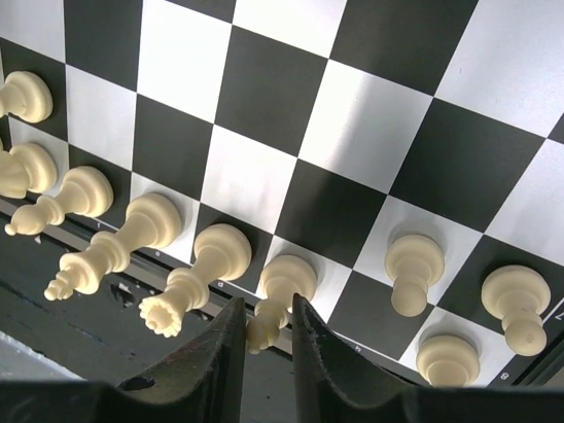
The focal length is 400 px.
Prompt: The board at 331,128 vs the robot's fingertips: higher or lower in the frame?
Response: higher

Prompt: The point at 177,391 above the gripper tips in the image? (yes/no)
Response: no

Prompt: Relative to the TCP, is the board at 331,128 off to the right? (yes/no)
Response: yes

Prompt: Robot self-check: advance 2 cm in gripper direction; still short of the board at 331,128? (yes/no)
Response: yes

